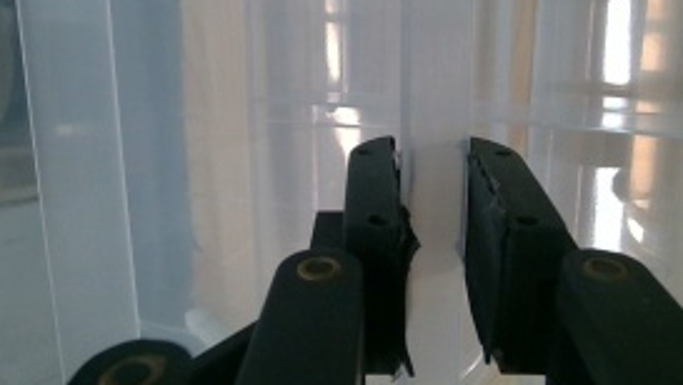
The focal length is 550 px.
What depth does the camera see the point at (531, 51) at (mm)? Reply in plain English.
Along the camera's viewing axis, the point at (531, 51) is 254 millimetres out.
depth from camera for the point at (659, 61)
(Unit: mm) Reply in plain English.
The camera is separated from the point at (659, 61) by 225 millimetres.
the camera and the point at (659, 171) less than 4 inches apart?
No
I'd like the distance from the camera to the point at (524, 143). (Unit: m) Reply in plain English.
In camera coordinates, the point at (524, 143) has a depth of 0.266 metres.
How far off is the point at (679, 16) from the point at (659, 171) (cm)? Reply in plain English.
Taking depth into account, the point at (659, 171) and the point at (679, 16) are 6.8 centimetres apart.
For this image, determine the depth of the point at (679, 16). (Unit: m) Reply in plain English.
The camera is separated from the point at (679, 16) by 0.216 metres.
